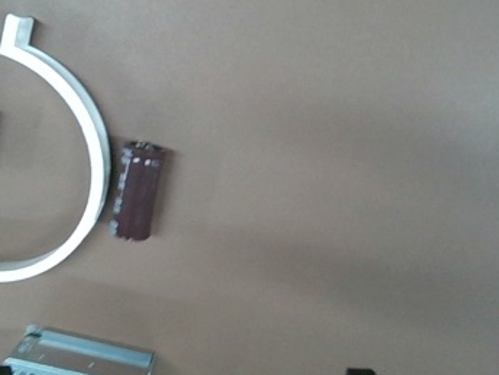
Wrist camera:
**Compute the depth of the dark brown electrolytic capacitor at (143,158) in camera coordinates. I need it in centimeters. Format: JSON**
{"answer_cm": 35.6}

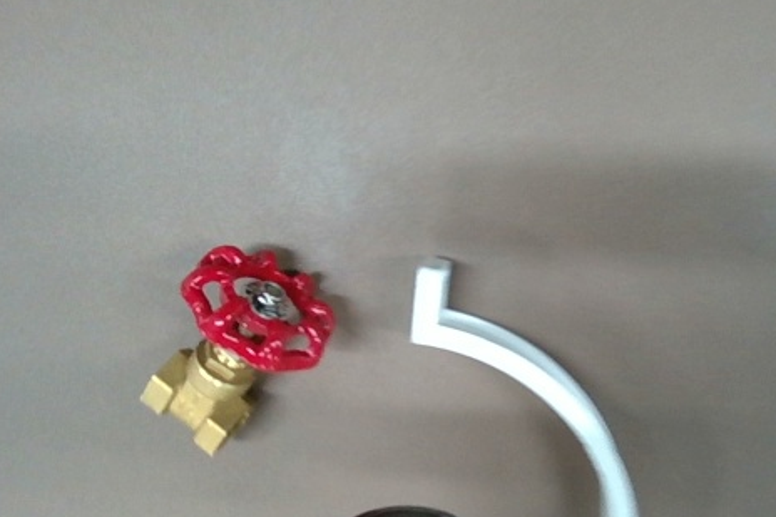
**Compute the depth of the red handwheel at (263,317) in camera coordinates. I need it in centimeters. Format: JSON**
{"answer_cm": 20.5}

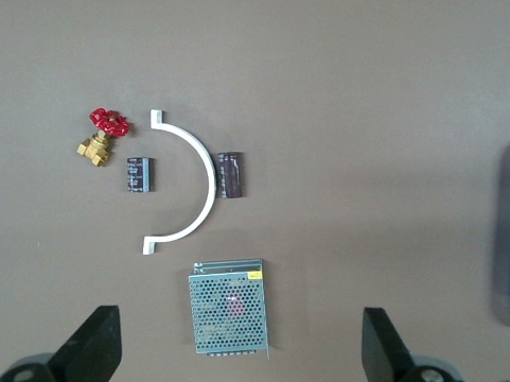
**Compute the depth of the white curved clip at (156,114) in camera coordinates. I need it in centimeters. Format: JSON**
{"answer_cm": 55.3}

